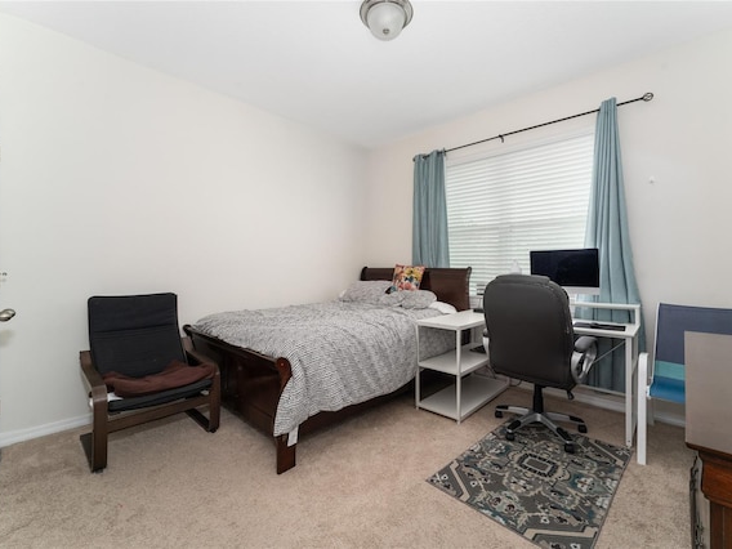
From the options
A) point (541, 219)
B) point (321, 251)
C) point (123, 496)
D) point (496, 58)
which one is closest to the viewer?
point (123, 496)

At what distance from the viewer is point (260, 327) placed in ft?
8.21

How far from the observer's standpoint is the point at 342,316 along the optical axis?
2.93 m

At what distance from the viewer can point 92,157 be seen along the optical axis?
264 cm

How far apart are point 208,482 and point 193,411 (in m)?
0.95

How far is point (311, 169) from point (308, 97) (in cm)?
91

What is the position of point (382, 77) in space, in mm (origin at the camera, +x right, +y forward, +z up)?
(146, 2930, 1701)

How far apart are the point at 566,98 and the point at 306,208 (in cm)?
284

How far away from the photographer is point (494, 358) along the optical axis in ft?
7.44

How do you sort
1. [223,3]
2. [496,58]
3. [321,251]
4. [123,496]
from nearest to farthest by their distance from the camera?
[123,496], [223,3], [496,58], [321,251]

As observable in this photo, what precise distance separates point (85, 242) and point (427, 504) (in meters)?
2.90

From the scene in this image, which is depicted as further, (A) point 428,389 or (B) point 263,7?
(A) point 428,389

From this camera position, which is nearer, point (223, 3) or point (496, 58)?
point (223, 3)

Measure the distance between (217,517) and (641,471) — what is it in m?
2.24

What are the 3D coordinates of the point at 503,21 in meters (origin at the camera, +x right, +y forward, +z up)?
(0.92, 2.21, 1.68)

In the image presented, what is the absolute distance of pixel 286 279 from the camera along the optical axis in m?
3.87

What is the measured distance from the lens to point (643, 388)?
1.89m

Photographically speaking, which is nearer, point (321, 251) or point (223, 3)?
point (223, 3)

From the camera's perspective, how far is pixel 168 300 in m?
2.82

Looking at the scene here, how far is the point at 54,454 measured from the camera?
2183 millimetres

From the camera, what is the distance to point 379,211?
4598 millimetres

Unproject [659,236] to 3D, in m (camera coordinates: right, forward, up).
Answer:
(2.25, 2.49, 0.29)

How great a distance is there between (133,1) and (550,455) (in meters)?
3.80
